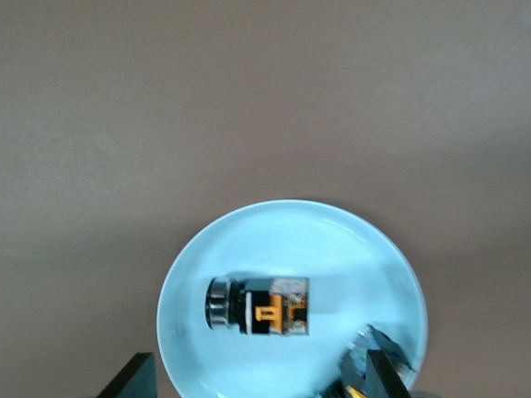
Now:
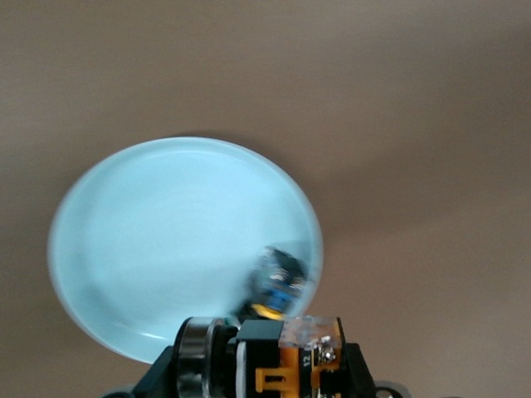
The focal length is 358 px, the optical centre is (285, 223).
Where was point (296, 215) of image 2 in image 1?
[402, 293]
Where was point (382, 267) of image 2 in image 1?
[497, 369]
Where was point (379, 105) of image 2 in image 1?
[503, 185]
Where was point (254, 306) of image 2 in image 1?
[349, 389]
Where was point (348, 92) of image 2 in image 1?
[469, 170]
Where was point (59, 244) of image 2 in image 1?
[165, 290]
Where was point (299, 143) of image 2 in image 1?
[412, 218]
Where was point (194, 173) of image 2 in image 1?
[302, 237]
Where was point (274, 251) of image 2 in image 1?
[374, 330]
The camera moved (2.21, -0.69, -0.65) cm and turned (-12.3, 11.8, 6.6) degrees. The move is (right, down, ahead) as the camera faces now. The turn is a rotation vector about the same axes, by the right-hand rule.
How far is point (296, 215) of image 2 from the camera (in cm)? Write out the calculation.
In image 1: (402, 293)
Lens distortion: small
With the camera's turn undone = (402, 293) rotated by (12.3, -11.8, -6.6) degrees = (326, 205)
Disparity in x = 326 - 296 = 30 px
Pixels from centre = 326 - 285 = 41 px
Depth = (focal length · move right - pixels from centre · move ahead) / disparity = (358 · 2.21 - 41 · (-0.65)) / 30 = (791.18 - (-26.65)) / 30 = 817.83 / 30 = 27.3 cm
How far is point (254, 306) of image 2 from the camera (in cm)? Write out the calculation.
In image 1: (349, 389)
Lens distortion: small
With the camera's turn undone = (349, 389) rotated by (12.3, -11.8, -6.6) degrees = (285, 297)
Disparity in x = 285 - 254 = 31 px
Pixels from centre = 285 - 285 = 0 px
Depth = (focal length · move right - pixels from centre · move ahead) / disparity = (358 · 2.21 - 0 · (-0.65)) / 31 = (791.18 - 0) / 31 = 791.18 / 31 = 25.5 cm
